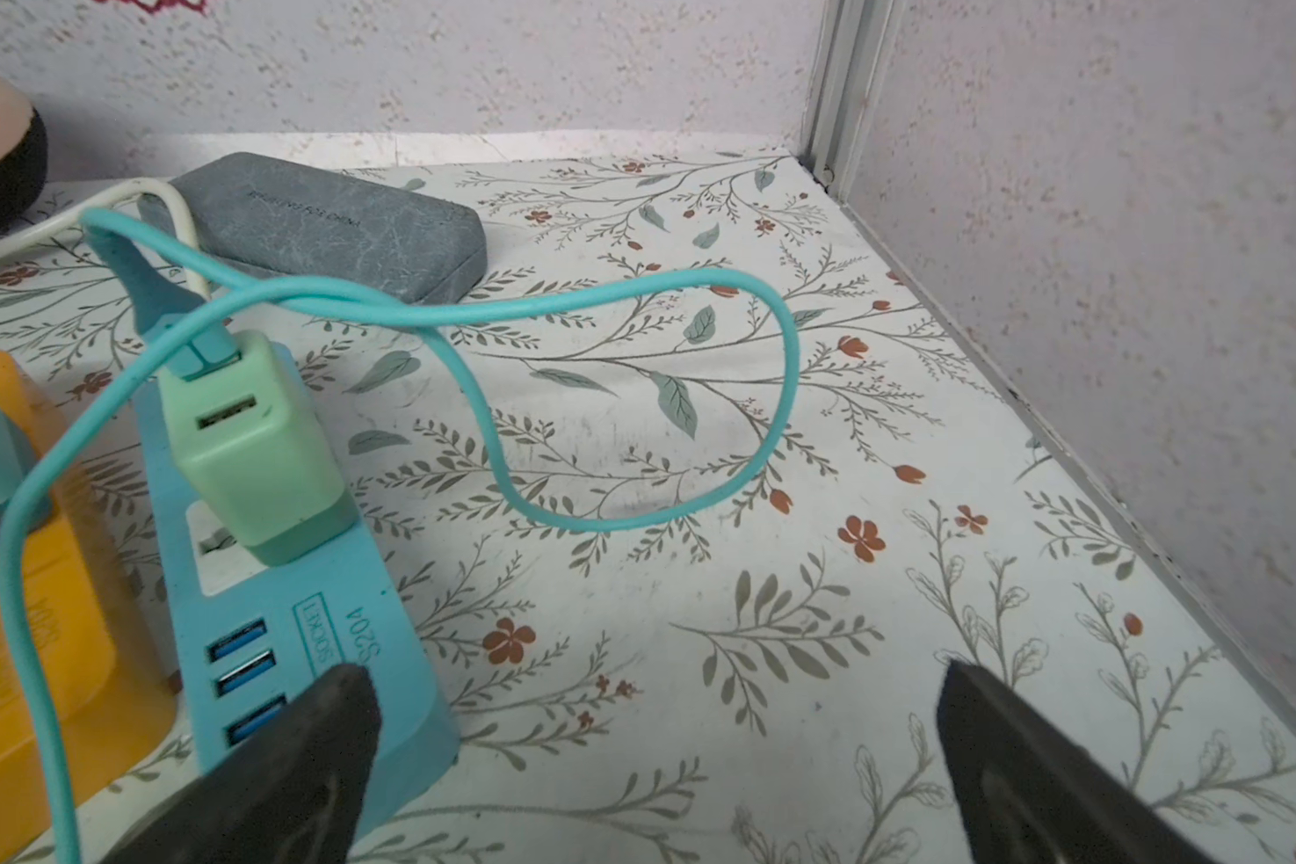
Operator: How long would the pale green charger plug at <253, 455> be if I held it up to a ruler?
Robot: 5.2 cm or so.
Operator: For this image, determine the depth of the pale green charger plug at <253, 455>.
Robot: Depth: 14.2 cm.
